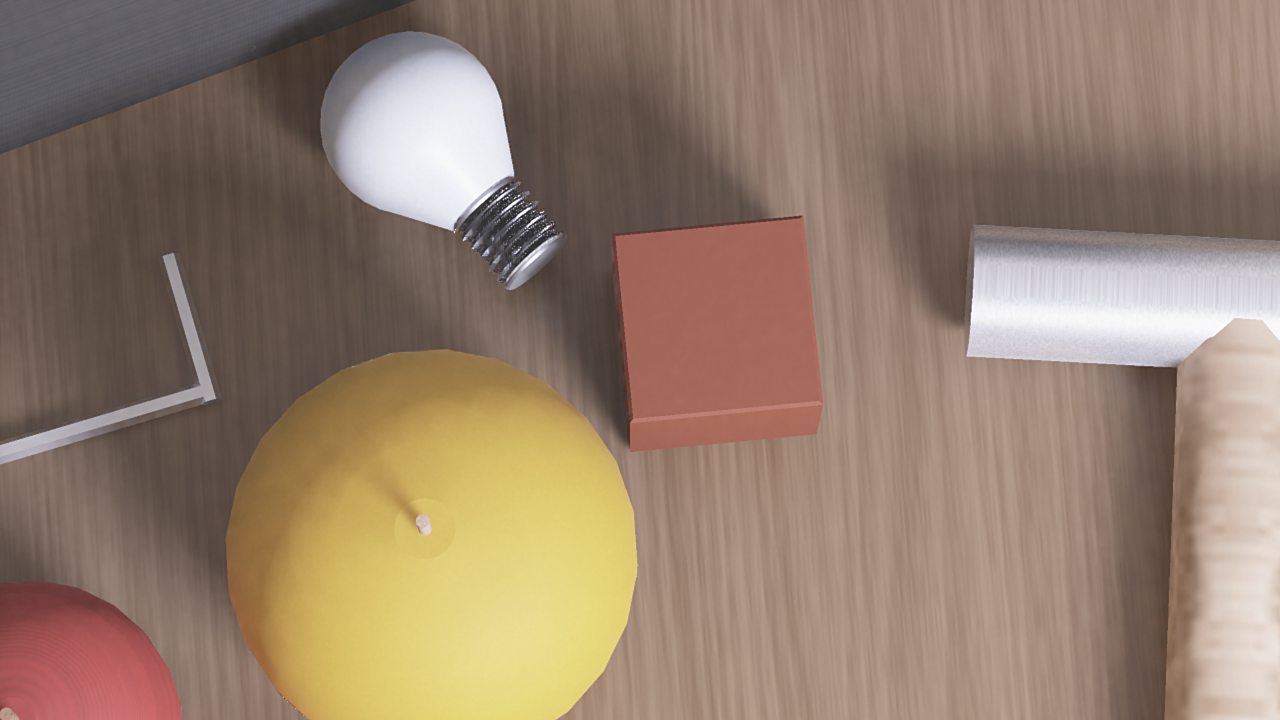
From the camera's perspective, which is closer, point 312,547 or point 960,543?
point 312,547

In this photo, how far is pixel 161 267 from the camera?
41.61 inches

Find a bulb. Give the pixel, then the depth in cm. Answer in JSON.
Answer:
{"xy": [434, 148], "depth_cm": 102.9}

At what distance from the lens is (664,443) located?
1045 mm

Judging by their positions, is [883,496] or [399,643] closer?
[399,643]

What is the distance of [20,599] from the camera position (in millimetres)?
1002

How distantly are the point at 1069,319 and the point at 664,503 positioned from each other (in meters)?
0.09

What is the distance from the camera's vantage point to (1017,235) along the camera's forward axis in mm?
1039

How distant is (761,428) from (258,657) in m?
0.11

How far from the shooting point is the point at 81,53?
1.01 meters

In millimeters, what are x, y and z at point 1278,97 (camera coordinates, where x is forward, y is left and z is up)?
(1066, -131, 54)

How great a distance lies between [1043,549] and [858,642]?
4.2 cm

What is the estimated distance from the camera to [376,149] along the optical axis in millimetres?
1029

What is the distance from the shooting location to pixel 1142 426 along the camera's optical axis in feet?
3.46

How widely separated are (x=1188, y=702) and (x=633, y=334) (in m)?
0.13

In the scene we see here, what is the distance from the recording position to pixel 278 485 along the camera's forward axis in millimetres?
988

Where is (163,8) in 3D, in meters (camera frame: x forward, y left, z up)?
(1.002, 0.092, 0.068)
